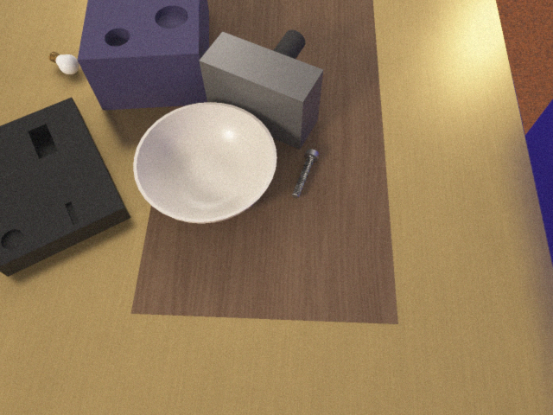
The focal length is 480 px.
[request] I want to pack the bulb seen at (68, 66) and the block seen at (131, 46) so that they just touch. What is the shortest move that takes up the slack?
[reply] around 3.1 centimeters
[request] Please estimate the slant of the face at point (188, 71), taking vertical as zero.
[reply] around 0 deg
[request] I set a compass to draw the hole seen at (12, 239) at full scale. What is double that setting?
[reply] around 2.0 centimeters
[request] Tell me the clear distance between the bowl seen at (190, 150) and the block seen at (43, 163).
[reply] around 2.5 centimeters
